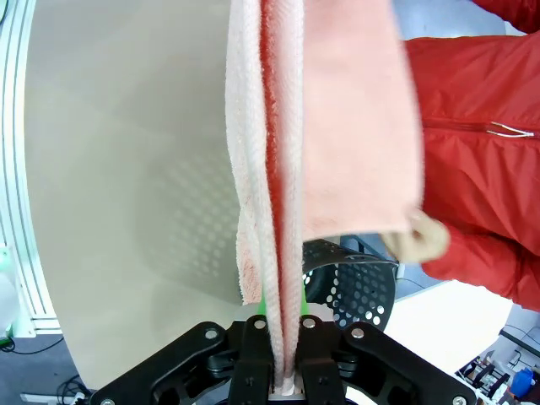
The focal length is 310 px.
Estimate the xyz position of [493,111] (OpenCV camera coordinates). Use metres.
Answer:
(0.306, -0.133, 0.326)

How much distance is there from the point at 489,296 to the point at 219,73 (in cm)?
133.1

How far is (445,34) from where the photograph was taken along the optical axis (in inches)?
67.69

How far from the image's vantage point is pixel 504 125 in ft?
1.034

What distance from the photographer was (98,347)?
495 millimetres

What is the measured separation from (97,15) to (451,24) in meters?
2.403

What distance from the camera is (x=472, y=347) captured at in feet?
3.651

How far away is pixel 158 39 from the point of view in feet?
1.388

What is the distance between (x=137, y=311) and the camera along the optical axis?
1.682 feet

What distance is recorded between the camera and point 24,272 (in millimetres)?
534

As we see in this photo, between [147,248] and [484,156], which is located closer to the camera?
[484,156]

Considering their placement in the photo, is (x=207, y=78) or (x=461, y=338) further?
(x=461, y=338)

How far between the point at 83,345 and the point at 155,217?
312mm

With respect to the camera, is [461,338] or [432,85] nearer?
[432,85]

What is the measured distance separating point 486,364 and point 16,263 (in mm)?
4203

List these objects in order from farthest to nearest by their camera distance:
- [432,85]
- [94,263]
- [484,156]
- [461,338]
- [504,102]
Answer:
[461,338] → [94,263] → [432,85] → [484,156] → [504,102]

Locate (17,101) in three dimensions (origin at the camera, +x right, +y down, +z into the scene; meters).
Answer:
(-0.536, -0.226, 0.454)

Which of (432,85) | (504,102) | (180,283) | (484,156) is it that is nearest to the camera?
(504,102)

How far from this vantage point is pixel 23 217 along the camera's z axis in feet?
1.683

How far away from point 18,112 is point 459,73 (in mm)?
818

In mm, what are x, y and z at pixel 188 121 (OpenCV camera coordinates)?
(-135, -142, 475)

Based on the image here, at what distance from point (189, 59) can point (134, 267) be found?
1.208ft

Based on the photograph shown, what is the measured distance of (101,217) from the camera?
17.92 inches
